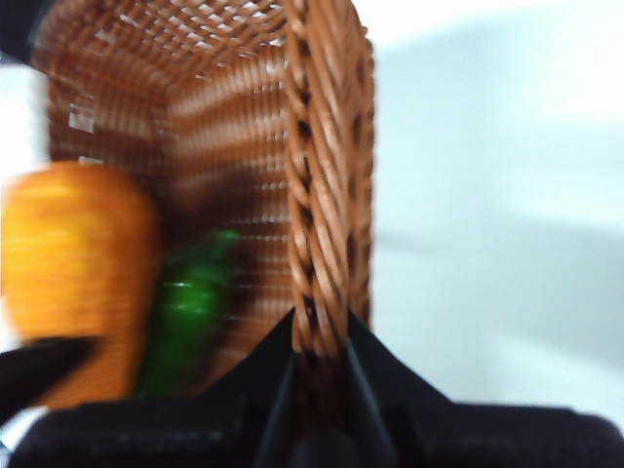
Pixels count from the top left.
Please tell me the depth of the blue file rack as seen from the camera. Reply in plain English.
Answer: I can't spot any blue file rack.
Give the pixel coordinates of a slim green cucumber.
Answer: (186, 312)
